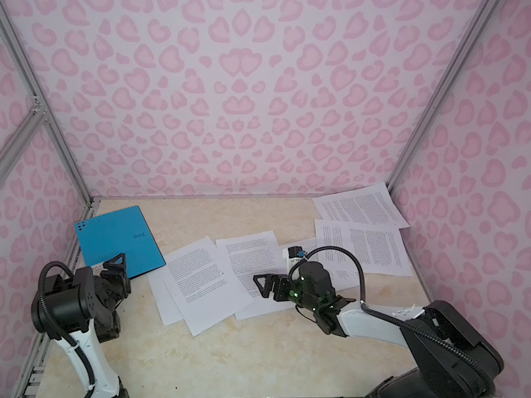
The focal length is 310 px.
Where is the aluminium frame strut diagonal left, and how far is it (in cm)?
(9, 154), 78.7 cm
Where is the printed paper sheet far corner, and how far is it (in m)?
(339, 206), 1.206 m
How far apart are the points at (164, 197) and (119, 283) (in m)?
0.460
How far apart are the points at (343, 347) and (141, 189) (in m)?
0.899
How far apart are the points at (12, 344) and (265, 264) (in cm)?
75.6
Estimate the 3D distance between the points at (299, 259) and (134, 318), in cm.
51.0
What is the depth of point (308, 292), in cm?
73.3
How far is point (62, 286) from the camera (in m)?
0.631
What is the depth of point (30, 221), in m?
0.930
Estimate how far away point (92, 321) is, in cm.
58.8
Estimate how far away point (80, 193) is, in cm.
121.5
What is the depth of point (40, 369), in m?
0.849
